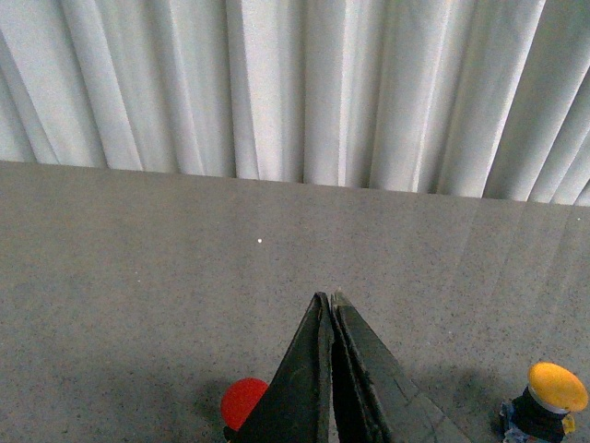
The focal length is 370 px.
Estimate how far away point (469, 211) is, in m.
0.651
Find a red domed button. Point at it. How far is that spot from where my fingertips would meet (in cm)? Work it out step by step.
Where the fingertips would meet: pixel (326, 304), depth: about 10.2 cm
Red domed button: pixel (242, 401), depth: about 25.0 cm
Forward = object depth - fingertip depth = 25.0 - 10.2 = 14.8 cm
Right of the fingertips: about -4.4 cm
Down from the fingertips: about 9.7 cm
Distance = sqrt(forward^2 + right^2 + down^2) = sqrt(14.8^2 + (-4.4)^2 + 9.7^2) = 18.2 cm
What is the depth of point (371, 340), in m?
0.079
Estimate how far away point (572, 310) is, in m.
0.432
